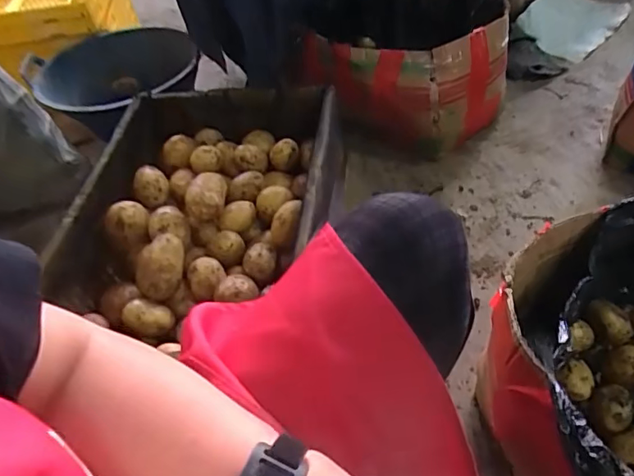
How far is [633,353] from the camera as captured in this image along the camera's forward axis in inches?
27.16

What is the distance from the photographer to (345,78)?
3.760ft

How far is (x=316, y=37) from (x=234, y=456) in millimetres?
981

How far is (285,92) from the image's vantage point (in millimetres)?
1082

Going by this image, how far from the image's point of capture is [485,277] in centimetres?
92.7

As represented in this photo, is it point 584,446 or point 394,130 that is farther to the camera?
point 394,130

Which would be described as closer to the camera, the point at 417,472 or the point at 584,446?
the point at 417,472

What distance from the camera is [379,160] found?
1236 millimetres

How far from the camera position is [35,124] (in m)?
1.13

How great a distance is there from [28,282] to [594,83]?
1467 millimetres

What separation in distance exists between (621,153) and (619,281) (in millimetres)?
435

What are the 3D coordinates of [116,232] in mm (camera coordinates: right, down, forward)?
(-331, -11, 929)

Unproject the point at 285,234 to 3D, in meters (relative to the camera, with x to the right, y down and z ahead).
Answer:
(-0.049, -0.007, 0.878)

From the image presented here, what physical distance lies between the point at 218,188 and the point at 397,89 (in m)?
0.42

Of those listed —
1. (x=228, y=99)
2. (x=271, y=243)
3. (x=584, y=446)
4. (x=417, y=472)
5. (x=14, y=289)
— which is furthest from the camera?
(x=228, y=99)

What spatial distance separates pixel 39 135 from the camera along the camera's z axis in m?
1.14

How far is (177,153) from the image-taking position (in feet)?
3.49

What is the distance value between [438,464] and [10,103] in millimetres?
1061

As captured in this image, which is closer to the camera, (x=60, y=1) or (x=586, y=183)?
(x=586, y=183)

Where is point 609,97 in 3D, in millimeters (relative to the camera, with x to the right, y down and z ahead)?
(827, -399, 1306)

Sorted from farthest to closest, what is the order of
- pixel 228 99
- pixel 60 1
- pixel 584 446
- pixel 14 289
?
pixel 60 1, pixel 228 99, pixel 584 446, pixel 14 289

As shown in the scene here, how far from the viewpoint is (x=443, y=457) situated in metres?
0.40

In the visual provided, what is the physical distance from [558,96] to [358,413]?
120.8cm
